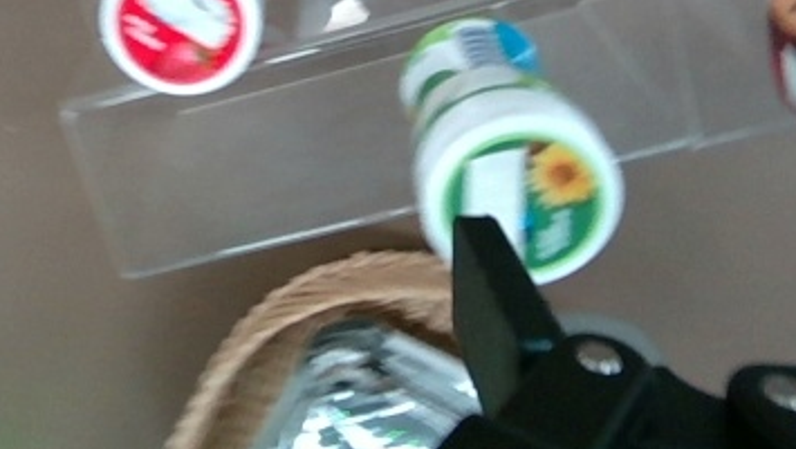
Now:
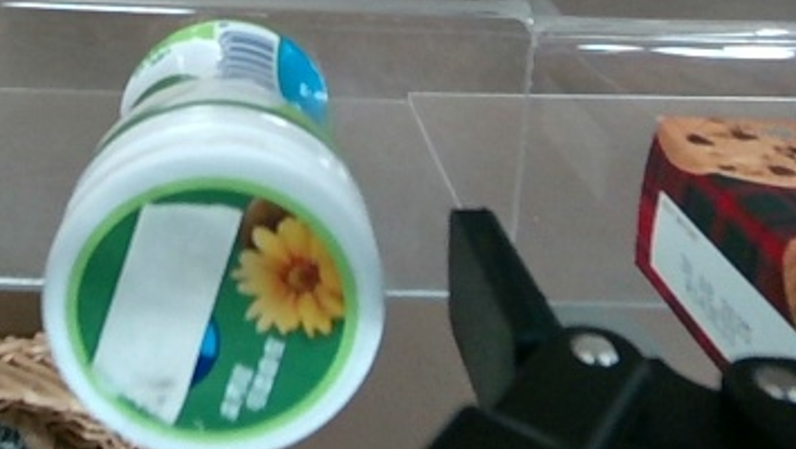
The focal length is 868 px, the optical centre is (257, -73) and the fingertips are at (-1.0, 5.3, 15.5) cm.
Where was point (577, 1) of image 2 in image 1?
out of view
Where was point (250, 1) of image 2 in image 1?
[461, 2]
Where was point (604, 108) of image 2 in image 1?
out of view
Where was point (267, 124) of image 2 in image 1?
[518, 96]
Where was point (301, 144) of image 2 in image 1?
[541, 102]
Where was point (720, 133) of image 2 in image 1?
out of view
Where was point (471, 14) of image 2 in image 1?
out of view
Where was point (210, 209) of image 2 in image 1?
[503, 153]
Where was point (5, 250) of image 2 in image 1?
[353, 203]
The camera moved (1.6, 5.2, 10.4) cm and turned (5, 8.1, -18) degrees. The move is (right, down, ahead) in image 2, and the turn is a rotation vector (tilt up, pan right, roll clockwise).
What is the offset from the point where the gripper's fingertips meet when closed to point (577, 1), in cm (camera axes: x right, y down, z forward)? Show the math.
In image 1: out of view, so can't triangulate
Depth by eye ≈ 24.9 cm
Right of the camera = (x - centre x) * depth / focal length = (577 - 257) * 24.9 / 868 = 9.2 cm
Down from the camera = (y - centre y) * depth / focal length = (1 - (-73)) * 24.9 / 868 = 2.1 cm
Offset = (right, down, depth) - fingertips = (9.2, 2.1, 24.9) - (-1.0, 5.3, 15.5) = (10.2, -3.2, 9.4) cm
If I closed now, would that point be between the fingertips? no
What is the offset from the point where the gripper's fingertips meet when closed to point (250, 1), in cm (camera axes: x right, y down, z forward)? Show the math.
In image 1: (461, 2)
Lens distortion: small
With the camera's turn undone = (461, 2) rotated by (-5, -8.1, 18) degrees = (294, 116)
Parallax in y = 116 - 1 = 115 px
Pixels from centre = 116 - (-73) = 189 px
Depth = (focal length * move down - pixels from centre * move ahead) / parallax = (868 * 5.2 - 189 * 10.4) / 115 = (4513.6 - 1965.6) / 115 = 2548 / 115 = 22.2 cm
Right of the camera = (x - centre x) * depth / focal length = (250 - 257) * 22.2 / 868 = -0.2 cm
Down from the camera = (y - centre y) * depth / focal length = (1 - (-73)) * 22.2 / 868 = 1.9 cm
Offset = (right, down, depth) - fingertips = (-0.2, 1.9, 22.2) - (-1.0, 5.3, 15.5) = (0.8, -3.4, 6.7) cm
If I closed now, would that point be between the fingertips? no
